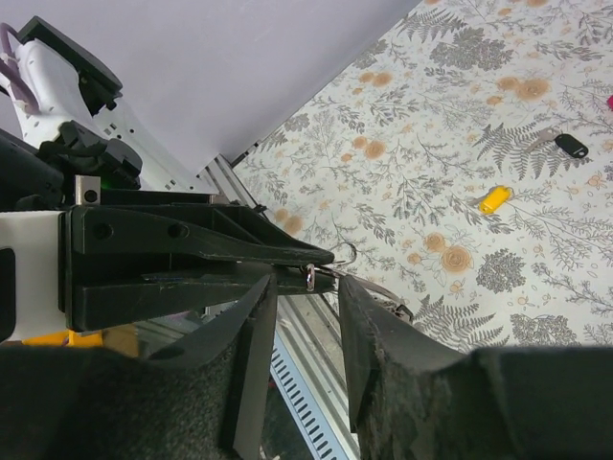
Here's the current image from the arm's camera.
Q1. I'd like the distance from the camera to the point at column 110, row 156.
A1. About 288 millimeters.

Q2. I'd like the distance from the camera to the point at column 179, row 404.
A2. About 50 millimeters.

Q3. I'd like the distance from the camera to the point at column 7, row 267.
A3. About 161 millimeters.

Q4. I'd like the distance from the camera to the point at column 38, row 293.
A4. About 172 millimeters.

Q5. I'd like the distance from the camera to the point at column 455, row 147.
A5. About 608 millimeters.

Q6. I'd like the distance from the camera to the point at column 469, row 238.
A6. About 527 millimeters.

